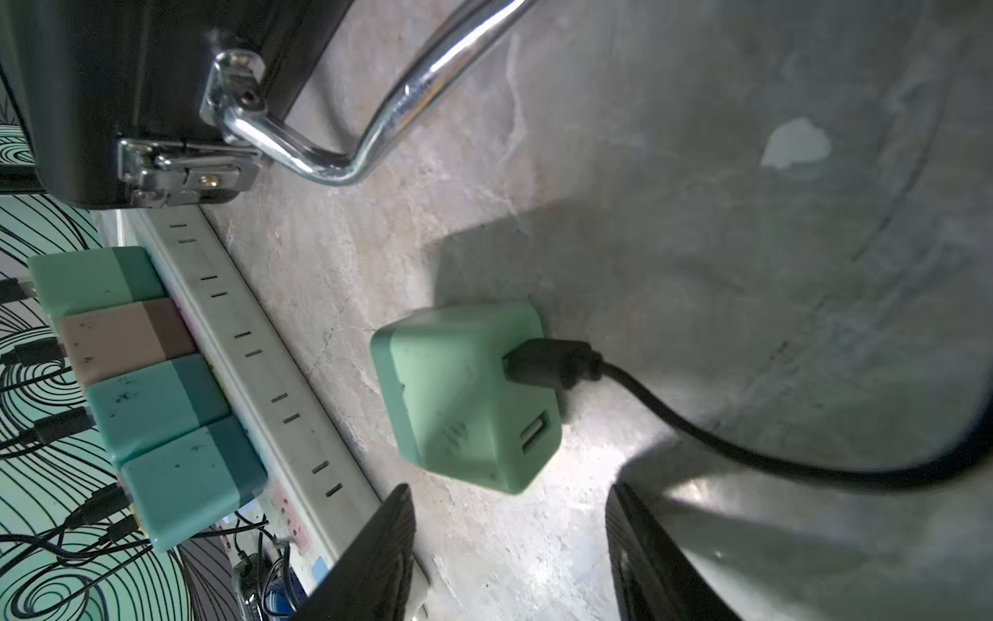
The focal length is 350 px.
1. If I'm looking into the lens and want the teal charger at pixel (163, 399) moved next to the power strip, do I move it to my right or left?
left
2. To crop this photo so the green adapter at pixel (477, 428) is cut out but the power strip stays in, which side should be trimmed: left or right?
right
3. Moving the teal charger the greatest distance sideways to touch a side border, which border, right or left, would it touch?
right
